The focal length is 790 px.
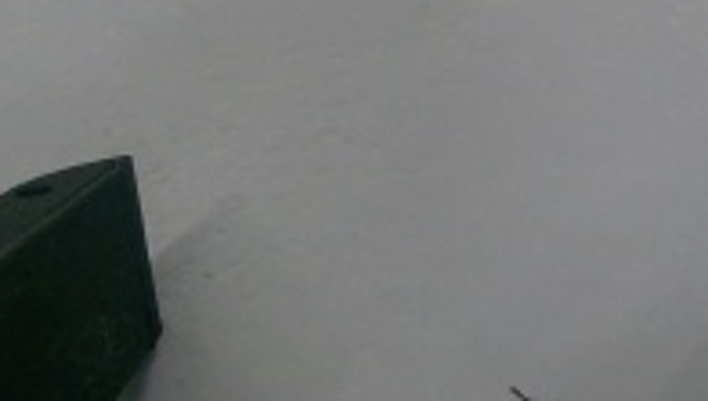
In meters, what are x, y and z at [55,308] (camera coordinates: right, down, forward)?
(-0.026, 0.010, 0.074)

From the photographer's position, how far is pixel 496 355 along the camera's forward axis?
0.303 feet

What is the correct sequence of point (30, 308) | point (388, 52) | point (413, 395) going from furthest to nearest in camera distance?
point (388, 52) → point (413, 395) → point (30, 308)

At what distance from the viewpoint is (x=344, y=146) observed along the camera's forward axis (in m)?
0.11

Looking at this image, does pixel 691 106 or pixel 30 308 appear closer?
pixel 30 308

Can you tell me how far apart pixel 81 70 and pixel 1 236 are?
0.165 feet

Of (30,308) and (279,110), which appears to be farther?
(279,110)

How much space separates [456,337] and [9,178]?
2.46 inches

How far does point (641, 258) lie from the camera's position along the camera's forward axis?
95mm

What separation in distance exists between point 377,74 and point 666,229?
0.147ft

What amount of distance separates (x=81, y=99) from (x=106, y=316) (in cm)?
4.4

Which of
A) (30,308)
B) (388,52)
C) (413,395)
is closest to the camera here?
(30,308)

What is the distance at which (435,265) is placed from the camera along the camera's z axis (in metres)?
0.10

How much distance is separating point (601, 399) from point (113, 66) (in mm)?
80

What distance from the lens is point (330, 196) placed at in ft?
0.34

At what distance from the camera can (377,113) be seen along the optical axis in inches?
4.27

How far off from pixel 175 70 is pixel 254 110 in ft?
0.04

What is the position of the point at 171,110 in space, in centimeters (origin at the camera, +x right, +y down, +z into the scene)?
(-2.4, -1.2, 11.3)

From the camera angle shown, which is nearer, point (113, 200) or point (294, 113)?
point (113, 200)

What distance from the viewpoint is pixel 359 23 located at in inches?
4.53

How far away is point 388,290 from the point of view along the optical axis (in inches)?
3.85

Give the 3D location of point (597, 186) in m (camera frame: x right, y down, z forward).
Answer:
(0.032, -0.002, 0.100)

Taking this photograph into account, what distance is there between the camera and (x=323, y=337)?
0.10 m
